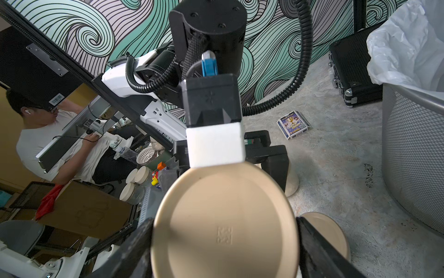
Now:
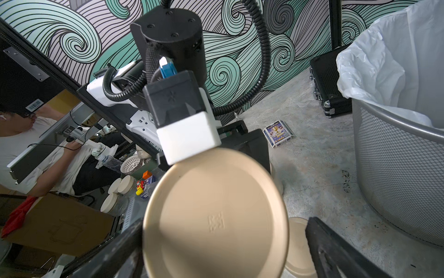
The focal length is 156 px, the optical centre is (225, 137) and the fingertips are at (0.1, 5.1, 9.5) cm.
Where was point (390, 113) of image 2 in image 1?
[437, 99]
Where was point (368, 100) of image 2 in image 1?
[408, 85]
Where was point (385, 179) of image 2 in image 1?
[417, 174]
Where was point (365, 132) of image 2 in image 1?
[400, 123]
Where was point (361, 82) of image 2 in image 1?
[398, 65]
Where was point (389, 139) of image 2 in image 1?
[430, 130]
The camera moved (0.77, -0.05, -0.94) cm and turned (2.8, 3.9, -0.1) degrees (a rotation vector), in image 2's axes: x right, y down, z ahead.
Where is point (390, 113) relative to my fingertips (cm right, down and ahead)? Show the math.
Match in image 1: (437, 99)
Lens distortion: small
Corrected for the turn = (437, 99) rotated by (-2.8, -3.9, 0.1) degrees = (408, 110)
Shift in x = 408 - 390 = 18 px
Pixels from centre = 408 - 225 = 183 px
Depth = (focal length · move right - pixels from centre · move ahead) / shift = (156 · 0.77 - 183 · (-0.94)) / 18 = (120.12 - (-172.02)) / 18 = 292.14 / 18 = 16.2 cm
Right of the camera ≈ 17.1 cm
Down from the camera ≈ -2.3 cm
From the fingertips = (right, down, depth) - fingertips = (17.1, -2.3, 16.2) - (0.1, 5.1, 9.5) = (17.0, -7.4, 6.7) cm
Between the fingers? no
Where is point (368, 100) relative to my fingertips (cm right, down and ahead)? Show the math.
Match in image 1: (408, 85)
Lens distortion: small, but non-square pixels can throw off triangulation
Depth ≈ 17.0 cm
Right of the camera ≈ 15.5 cm
Down from the camera ≈ -3.8 cm
From the fingertips = (right, down, depth) - fingertips = (15.5, -3.8, 17.0) - (0.1, 5.1, 9.5) = (15.4, -8.9, 7.5) cm
Between the fingers? no
